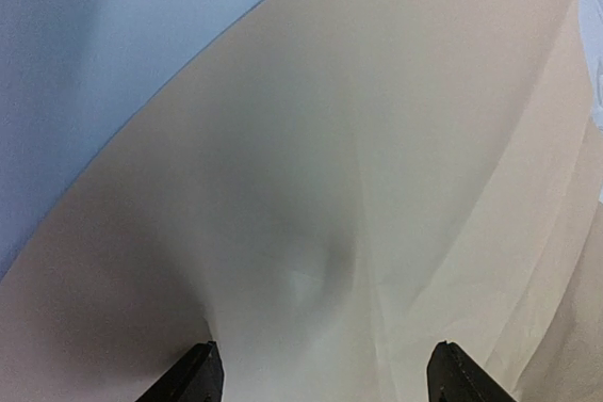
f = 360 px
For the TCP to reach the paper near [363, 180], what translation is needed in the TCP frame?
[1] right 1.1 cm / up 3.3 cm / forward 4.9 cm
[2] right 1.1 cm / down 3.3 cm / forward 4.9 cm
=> [1] right 1.1 cm / up 3.3 cm / forward 4.9 cm
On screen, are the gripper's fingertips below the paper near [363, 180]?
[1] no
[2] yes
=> [2] yes
